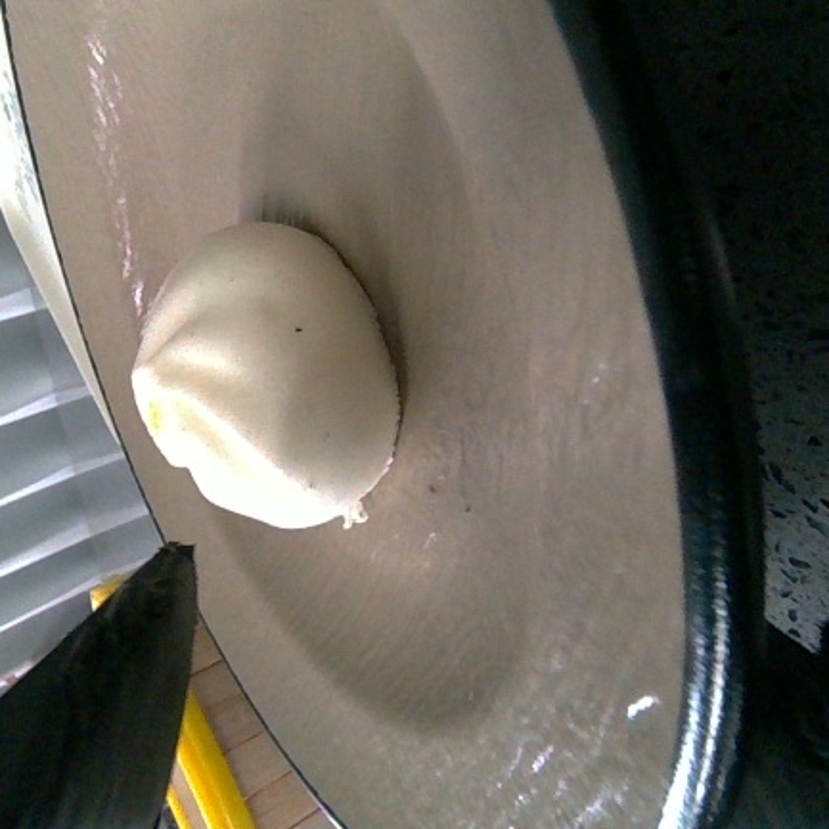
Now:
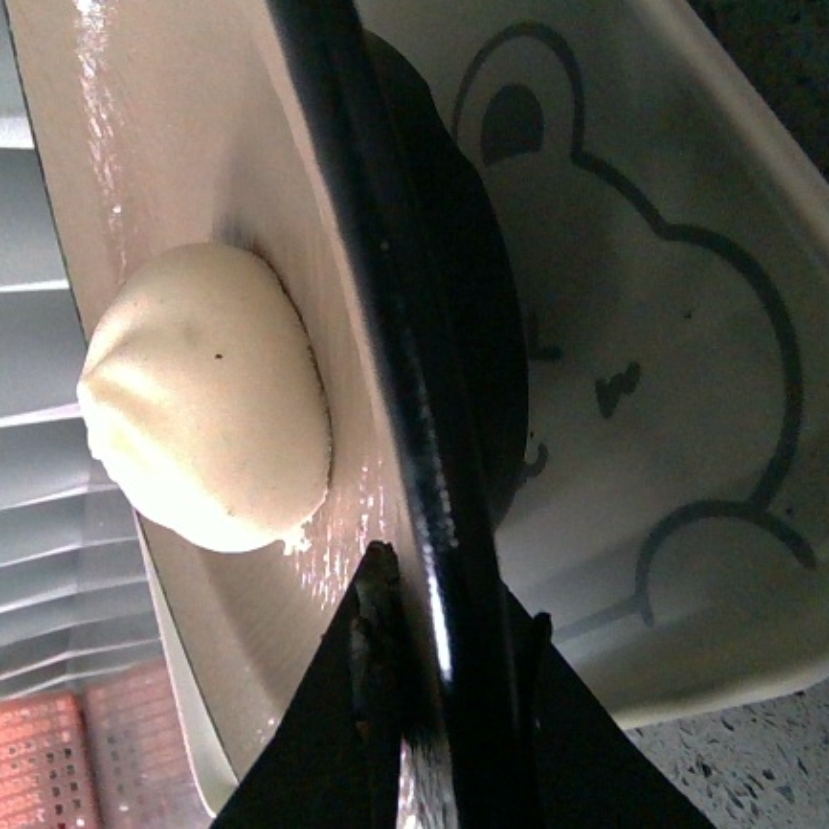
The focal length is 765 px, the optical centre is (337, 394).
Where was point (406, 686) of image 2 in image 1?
on the gripper
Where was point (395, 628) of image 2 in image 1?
on the gripper
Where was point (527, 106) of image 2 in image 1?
out of view
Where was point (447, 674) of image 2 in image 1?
on the gripper
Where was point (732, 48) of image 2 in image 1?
out of view
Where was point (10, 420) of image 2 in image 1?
out of view
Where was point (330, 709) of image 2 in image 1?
on the gripper
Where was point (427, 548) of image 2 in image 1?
on the gripper
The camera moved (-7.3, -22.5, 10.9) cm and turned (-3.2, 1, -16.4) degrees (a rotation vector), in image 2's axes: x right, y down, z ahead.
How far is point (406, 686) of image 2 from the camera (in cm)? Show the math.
Match in image 1: it moves with the camera, so can't triangulate
Depth by eye ~ 7.5 cm
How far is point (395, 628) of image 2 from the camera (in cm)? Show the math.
Match in image 1: it moves with the camera, so can't triangulate
Depth by eye ~ 8.0 cm
